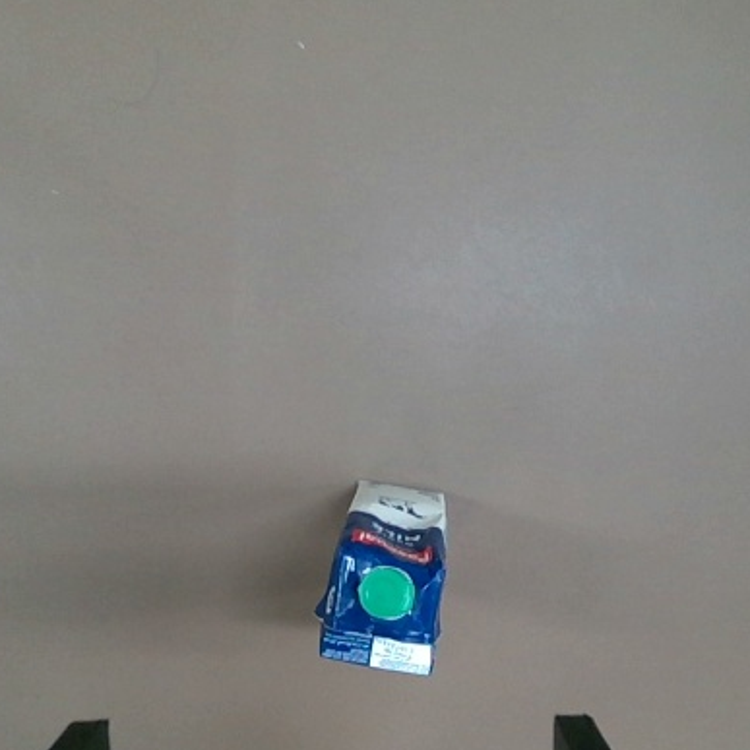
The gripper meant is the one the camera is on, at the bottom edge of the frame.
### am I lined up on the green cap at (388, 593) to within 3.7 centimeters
No.

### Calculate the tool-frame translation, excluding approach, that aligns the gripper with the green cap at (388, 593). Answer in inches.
0.7 right, then 2.2 down

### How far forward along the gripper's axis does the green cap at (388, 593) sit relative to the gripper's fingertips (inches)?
11.3

